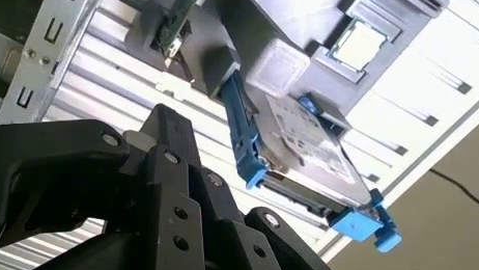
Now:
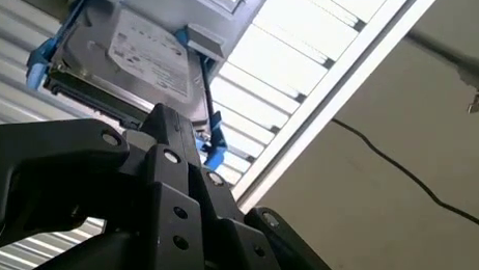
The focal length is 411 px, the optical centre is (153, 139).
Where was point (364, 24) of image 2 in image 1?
[469, 87]
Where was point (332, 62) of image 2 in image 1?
[435, 120]
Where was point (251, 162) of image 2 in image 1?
hidden
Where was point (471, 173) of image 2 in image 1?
out of view
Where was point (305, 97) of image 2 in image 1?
[406, 150]
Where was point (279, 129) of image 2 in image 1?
[378, 177]
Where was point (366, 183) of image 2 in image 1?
hidden
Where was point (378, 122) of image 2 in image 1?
hidden
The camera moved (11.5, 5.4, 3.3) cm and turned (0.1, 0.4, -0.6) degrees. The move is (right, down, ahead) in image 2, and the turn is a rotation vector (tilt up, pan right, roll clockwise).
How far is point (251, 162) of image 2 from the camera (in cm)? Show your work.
In image 1: hidden, so can't triangulate
Estimated depth ~ 42.7 cm
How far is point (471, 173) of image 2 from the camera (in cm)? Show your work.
In image 1: out of view, so can't triangulate
Estimated depth ~ 142.5 cm
